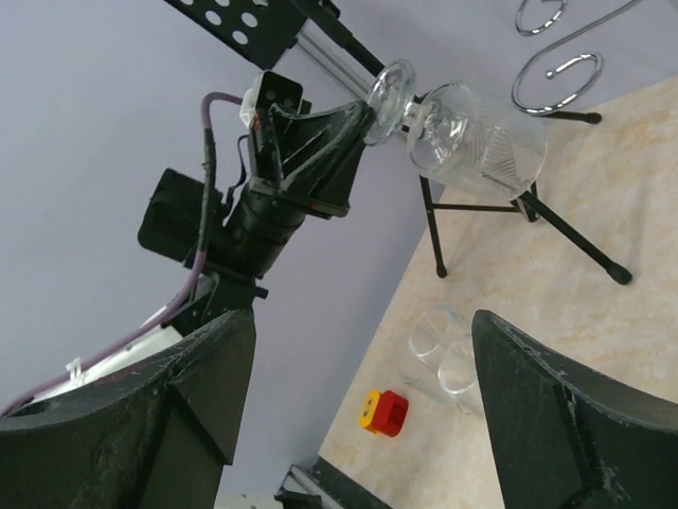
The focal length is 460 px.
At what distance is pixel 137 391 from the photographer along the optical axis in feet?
0.28

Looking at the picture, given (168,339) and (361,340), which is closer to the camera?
(168,339)

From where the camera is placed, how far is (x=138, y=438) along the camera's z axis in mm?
78

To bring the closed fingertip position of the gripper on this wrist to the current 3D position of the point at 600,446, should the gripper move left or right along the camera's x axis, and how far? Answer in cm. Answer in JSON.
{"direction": "right", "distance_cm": 3.2}

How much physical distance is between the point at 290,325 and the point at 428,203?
0.37 meters

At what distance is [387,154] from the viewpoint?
1022 millimetres

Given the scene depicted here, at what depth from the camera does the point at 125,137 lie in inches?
31.09

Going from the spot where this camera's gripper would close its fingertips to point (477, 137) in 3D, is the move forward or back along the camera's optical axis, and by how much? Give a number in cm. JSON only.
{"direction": "forward", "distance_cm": 13.8}

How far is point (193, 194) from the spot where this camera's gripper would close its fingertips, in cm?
28.7

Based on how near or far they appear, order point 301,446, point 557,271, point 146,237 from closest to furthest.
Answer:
1. point 146,237
2. point 557,271
3. point 301,446

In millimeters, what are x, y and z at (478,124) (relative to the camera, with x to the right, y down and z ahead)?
(89, -83, 287)

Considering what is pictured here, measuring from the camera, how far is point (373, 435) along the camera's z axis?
2.402 feet

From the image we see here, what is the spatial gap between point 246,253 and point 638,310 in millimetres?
418

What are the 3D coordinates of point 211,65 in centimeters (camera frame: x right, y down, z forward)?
(-23.3, -34.9, 86.2)

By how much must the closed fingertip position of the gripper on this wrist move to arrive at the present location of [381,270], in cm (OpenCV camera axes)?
(8.8, 1.4, 84.2)

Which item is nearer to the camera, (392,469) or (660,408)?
(660,408)

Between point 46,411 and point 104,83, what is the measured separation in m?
0.84

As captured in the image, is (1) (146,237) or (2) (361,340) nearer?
(1) (146,237)

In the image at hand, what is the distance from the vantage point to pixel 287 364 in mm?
882

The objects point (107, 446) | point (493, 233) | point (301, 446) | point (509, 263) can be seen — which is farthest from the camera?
point (301, 446)

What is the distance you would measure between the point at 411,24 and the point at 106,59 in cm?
52.0

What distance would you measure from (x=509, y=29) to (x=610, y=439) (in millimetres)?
788

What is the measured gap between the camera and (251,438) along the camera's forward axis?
84.2cm

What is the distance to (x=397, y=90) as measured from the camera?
0.894 ft

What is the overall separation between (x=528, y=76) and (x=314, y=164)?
0.61 m

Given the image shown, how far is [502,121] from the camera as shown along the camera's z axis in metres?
0.29

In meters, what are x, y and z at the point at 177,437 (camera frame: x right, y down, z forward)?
(-0.032, 0.037, 0.094)
